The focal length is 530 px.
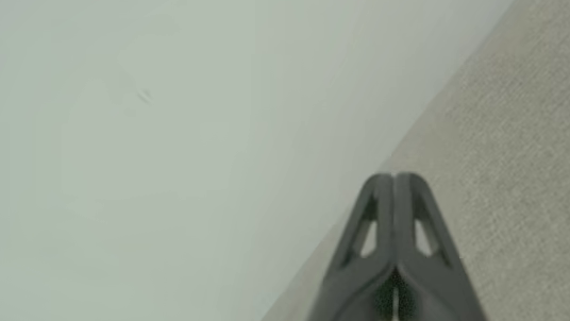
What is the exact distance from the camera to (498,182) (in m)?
0.273

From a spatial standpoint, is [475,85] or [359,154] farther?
[359,154]

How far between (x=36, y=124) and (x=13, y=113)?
1.24 inches

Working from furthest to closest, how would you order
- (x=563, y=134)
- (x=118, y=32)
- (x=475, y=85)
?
(x=118, y=32) > (x=475, y=85) > (x=563, y=134)

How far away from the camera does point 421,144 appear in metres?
0.415

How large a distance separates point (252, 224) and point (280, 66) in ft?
0.900

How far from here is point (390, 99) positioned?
0.668 m

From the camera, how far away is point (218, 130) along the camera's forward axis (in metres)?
0.739

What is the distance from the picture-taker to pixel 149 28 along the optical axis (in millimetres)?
672

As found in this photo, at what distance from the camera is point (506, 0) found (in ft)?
1.875

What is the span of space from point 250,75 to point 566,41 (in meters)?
0.459

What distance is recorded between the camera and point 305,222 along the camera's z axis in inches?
31.94

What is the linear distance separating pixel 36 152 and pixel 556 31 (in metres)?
0.728

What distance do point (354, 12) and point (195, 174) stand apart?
1.102 feet

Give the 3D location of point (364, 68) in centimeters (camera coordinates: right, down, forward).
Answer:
(9.9, -11.7, 65.1)

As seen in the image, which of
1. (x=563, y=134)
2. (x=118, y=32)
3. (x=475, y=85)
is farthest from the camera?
(x=118, y=32)

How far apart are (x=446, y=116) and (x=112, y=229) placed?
635mm

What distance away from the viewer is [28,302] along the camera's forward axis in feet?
3.300

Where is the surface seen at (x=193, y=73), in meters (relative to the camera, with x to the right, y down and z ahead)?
(-0.115, -0.111, 0.697)

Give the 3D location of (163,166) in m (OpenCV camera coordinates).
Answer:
(-0.170, 0.008, 0.790)

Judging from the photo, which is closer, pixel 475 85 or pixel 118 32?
pixel 475 85

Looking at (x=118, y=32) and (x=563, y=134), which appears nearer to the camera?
(x=563, y=134)

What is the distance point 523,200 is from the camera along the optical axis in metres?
0.245
